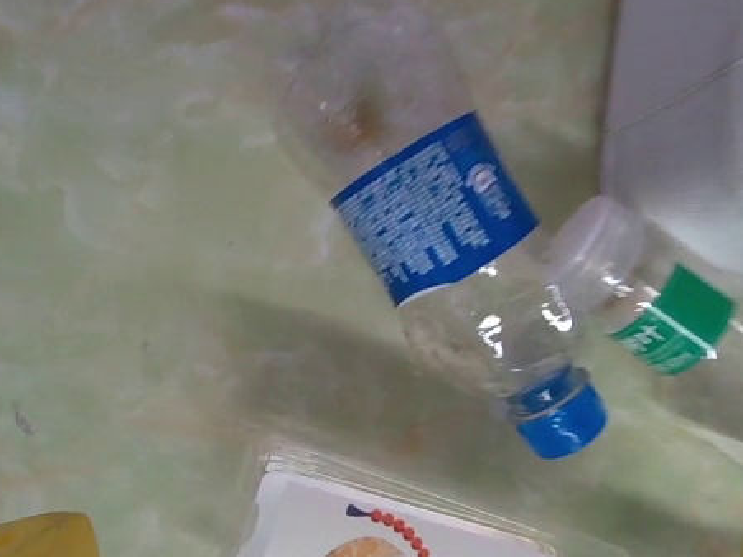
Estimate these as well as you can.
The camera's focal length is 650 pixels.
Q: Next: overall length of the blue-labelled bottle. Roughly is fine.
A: Approx. 18 cm
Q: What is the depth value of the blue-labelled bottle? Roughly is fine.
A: Approx. 19 cm
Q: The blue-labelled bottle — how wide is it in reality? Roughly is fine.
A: Approx. 5 cm
